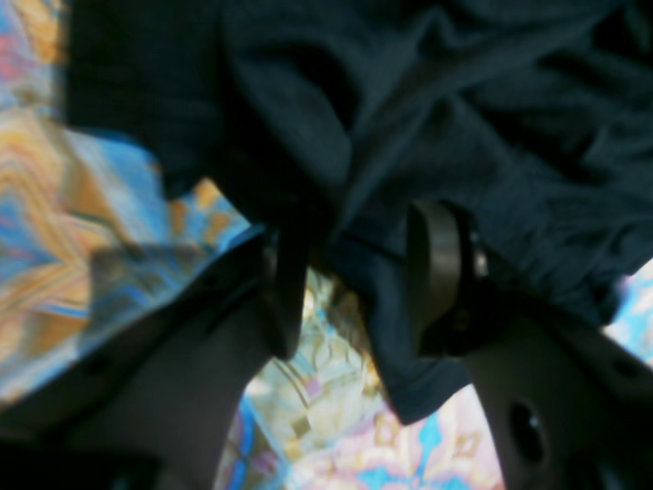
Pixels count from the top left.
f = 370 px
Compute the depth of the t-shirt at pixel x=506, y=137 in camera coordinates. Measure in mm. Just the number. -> 147
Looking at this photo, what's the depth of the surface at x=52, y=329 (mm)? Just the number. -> 148
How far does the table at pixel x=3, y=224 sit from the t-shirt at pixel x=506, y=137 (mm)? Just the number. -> 192
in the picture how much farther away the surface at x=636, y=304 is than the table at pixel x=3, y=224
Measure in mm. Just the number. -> 43
